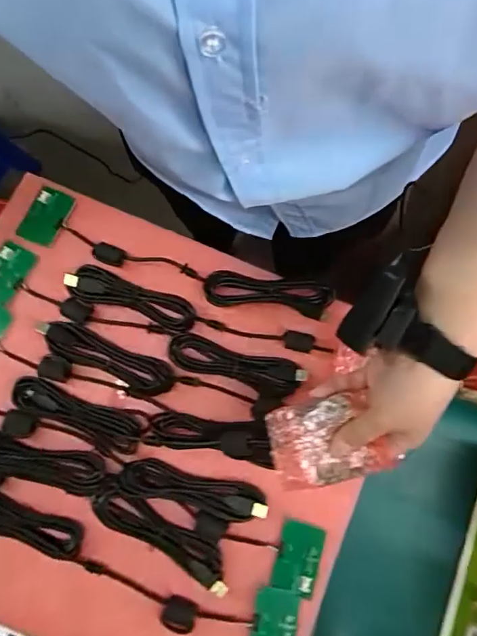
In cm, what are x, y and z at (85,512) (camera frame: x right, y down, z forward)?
(-15.7, 20.0, 48.5)

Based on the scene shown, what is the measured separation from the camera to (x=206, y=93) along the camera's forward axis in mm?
214

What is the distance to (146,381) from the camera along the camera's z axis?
0.502m

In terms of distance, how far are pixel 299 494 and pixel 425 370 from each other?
23.4cm

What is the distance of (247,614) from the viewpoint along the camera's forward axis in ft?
1.539

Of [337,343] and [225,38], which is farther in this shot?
[337,343]

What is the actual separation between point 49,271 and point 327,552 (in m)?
0.430

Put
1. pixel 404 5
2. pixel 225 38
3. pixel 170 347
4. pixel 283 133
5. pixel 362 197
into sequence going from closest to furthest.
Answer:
pixel 404 5 < pixel 225 38 < pixel 283 133 < pixel 362 197 < pixel 170 347

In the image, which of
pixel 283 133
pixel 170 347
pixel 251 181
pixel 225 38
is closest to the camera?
pixel 225 38

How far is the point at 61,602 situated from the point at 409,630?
0.363 metres

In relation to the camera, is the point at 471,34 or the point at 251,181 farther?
the point at 251,181

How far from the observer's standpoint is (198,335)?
1.688 feet

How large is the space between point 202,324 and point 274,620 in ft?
1.007

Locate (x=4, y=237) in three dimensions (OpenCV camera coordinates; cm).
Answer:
(-27.1, -9.3, 53.8)

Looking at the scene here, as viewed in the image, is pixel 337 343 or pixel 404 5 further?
pixel 337 343

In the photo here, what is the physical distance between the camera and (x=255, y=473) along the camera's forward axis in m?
0.508

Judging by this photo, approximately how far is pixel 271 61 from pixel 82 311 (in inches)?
15.60

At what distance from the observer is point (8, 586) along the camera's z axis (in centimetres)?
47.2

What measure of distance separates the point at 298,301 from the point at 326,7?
0.391 m

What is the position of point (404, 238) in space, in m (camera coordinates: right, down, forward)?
(0.232, -0.112, 0.645)

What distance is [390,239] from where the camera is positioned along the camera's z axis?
661mm

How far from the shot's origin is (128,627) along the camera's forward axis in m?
0.463

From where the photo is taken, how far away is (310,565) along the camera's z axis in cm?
48.1
